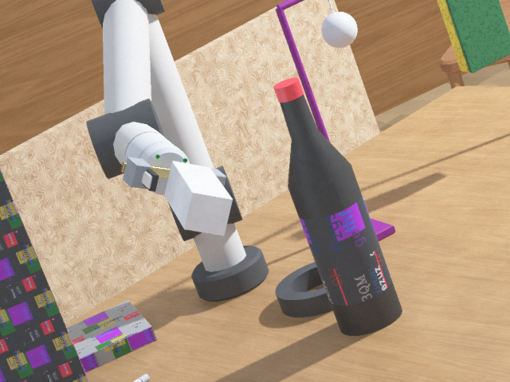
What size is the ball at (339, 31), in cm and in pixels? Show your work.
Physical span ≈ 4.5 cm
Endpoints: (339, 12), (339, 47)
Apparent span = 47 - 12 = 35 px
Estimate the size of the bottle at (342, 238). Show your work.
Physical span ≈ 30.7 cm
Endpoints: (284, 80), (376, 331)
Apparent span = sqrt((376 - 284)^2 + (331 - 80)^2) = 267 px
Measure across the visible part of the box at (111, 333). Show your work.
Physical span ≈ 9.4 cm
Endpoints: (77, 349), (144, 319)
Apparent span = sqrt((144 - 77)^2 + (349 - 319)^2) = 73 px
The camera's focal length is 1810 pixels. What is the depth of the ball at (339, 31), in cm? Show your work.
Depth = focal length * physical span / apparent span = 1810 * 4.5 / 35 = 232.7 cm
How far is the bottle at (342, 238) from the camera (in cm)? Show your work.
Depth = focal length * physical span / apparent span = 1810 * 30.7 / 267 = 208.1 cm
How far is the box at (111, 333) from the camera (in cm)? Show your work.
Depth = focal length * physical span / apparent span = 1810 * 9.4 / 73 = 233.1 cm
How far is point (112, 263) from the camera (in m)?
2.764
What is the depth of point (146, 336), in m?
2.268
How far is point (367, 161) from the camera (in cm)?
264.2
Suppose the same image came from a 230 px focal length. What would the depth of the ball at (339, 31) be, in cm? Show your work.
Depth = focal length * physical span / apparent span = 230 * 4.5 / 35 = 29.6 cm
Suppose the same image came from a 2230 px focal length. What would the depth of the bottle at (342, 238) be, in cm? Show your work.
Depth = focal length * physical span / apparent span = 2230 * 30.7 / 267 = 256.4 cm
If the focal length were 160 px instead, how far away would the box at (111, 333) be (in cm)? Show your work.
Depth = focal length * physical span / apparent span = 160 * 9.4 / 73 = 20.6 cm
